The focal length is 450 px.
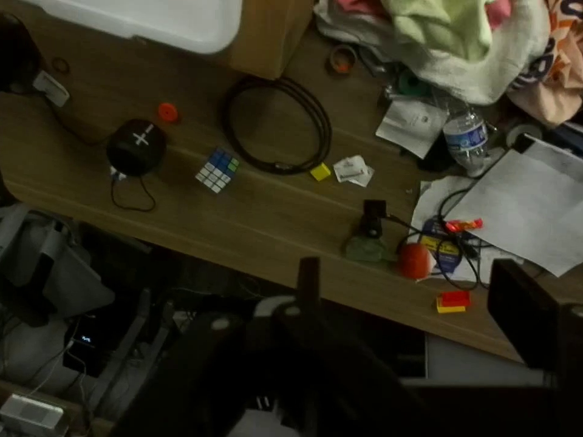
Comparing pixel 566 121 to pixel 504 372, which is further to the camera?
pixel 504 372

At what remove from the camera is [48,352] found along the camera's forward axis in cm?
275.9

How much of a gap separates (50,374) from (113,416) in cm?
43.5

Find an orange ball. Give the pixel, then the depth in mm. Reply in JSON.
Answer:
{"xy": [415, 261], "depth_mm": 953}

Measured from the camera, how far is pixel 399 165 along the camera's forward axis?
2.806 feet

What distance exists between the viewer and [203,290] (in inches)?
101.70

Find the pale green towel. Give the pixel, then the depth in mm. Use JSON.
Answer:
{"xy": [445, 27], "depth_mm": 578}

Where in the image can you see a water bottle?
[466, 139]

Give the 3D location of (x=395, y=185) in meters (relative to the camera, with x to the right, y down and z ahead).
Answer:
(0.210, -0.067, 0.890)

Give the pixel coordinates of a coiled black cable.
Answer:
(279, 167)

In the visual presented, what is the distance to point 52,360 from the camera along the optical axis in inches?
106.88

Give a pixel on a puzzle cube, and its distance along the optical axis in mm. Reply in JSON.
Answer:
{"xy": [217, 170], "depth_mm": 902}

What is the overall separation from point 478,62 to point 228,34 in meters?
0.432

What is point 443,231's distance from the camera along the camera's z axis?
932 millimetres

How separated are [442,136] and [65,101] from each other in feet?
2.470

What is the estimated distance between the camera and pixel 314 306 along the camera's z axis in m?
0.127

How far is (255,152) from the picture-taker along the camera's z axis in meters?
0.918

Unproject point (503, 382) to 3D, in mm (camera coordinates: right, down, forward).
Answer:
(591, 456, 1197)

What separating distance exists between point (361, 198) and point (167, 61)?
456 millimetres

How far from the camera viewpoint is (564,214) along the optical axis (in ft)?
2.694

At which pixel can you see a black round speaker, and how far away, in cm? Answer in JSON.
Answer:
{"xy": [136, 147], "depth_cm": 86.1}

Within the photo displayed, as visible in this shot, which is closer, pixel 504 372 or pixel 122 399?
pixel 504 372

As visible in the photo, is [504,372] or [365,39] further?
[504,372]
